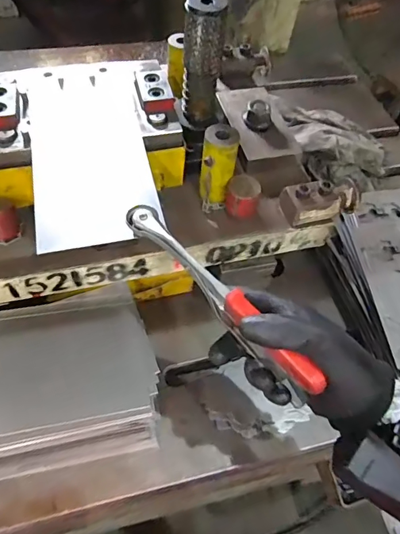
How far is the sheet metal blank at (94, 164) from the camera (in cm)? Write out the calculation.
Edge pixels: (85, 75), (85, 247)
Real size across the view ≈ 18.9 cm
Size in the image = 247 − 75 = 172 px
Focal length ≈ 440 px
Distance from the camera = focal length × real size / size in the image = 440 × 18.9 / 172 = 48.3 cm
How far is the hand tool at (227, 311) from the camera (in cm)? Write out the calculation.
Edge pixels: (129, 209), (314, 395)
Real size across the view ≈ 21.6 cm
Size in the image = √((314 − 129)² + (395 − 209)²) = 262 px
Distance from the camera = focal length × real size / size in the image = 440 × 21.6 / 262 = 36.3 cm
